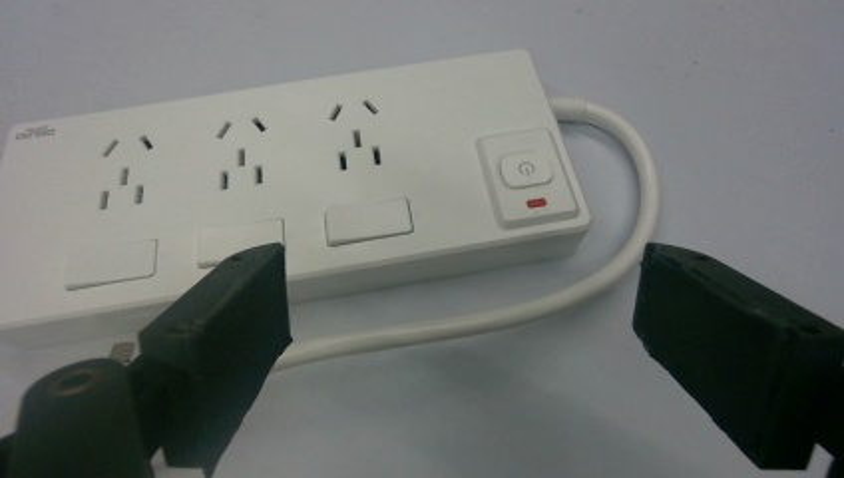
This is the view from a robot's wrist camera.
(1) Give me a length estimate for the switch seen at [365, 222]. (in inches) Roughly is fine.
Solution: 1 in
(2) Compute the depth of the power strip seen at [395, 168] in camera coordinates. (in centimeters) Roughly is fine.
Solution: 16 cm
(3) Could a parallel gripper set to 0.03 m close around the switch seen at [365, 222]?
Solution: yes
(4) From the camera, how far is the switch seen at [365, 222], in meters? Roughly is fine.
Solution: 0.15 m
